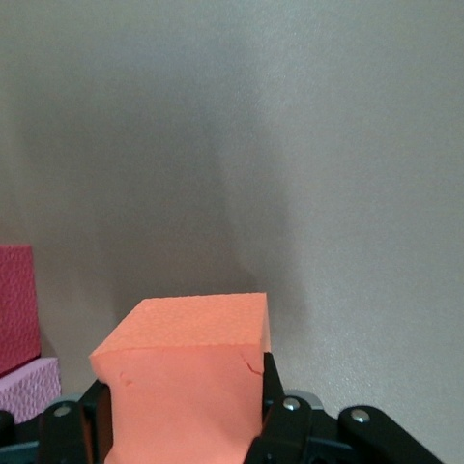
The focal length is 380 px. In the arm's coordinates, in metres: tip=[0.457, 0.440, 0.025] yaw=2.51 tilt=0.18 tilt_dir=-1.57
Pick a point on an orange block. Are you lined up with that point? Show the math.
Orange block: pixel (180, 364)
Spot straight below the gripper: (193, 369)
Error right in the picture ≈ 0.003 m
Error up in the picture ≈ 0.016 m
Picture right, in the arm's axes = (cos(yaw), sin(yaw)) = (cos(2.51), sin(2.51)) = (-0.807, 0.590)
Picture up, in the arm's axes = (-sin(yaw), cos(yaw)) = (-0.590, -0.807)
Move = error right × picture right + error up × picture up = 0.003 × (-0.807, 0.590) + 0.016 × (-0.590, -0.807) = (-0.012, -0.011) m
Target = tip + move = (0.457, 0.440) + (-0.012, -0.011) = (0.445, 0.429) m
Length of the move = √((-0.012)² + (-0.011)²) = 0.016 m
Lined up (within 0.02 m)? 0.016 < 0.02, so yes
